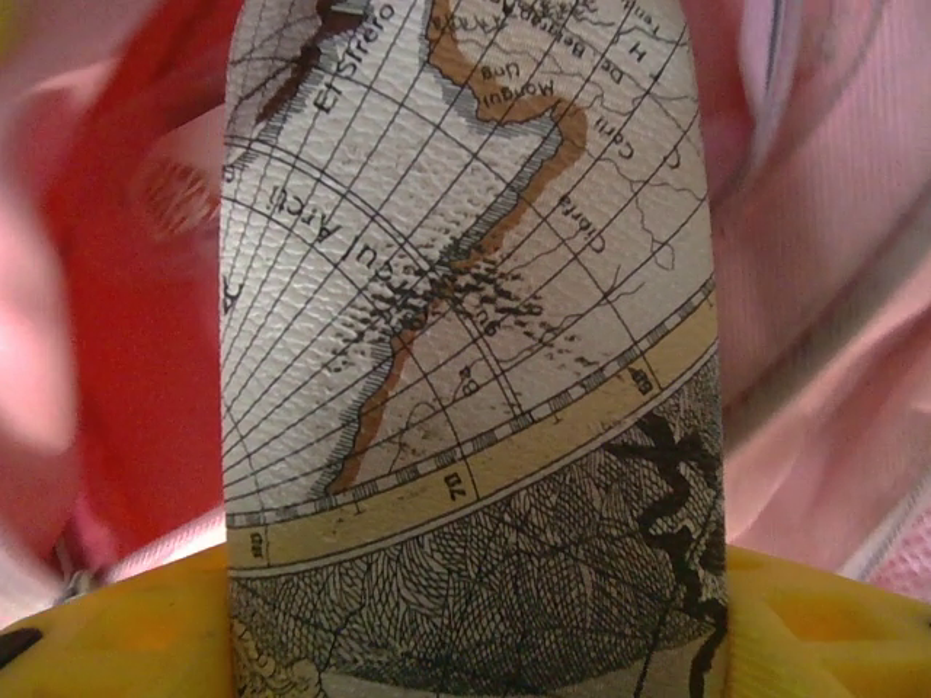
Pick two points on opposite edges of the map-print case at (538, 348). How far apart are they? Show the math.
Actual span: about 5.7 cm
Edges: (221, 348), (716, 348)
Span in the image = 716 - 221 = 495 px
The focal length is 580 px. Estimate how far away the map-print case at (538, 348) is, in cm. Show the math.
Distance from the camera = focal length * actual span / span in the image = 580 * 5.7 / 495 = 6.7 cm
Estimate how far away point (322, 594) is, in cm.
6.3
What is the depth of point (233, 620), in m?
0.072
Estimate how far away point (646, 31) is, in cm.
6.7
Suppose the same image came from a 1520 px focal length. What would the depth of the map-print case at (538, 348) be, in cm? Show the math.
Distance from the camera = focal length * actual span / span in the image = 1520 * 5.7 / 495 = 17.5 cm
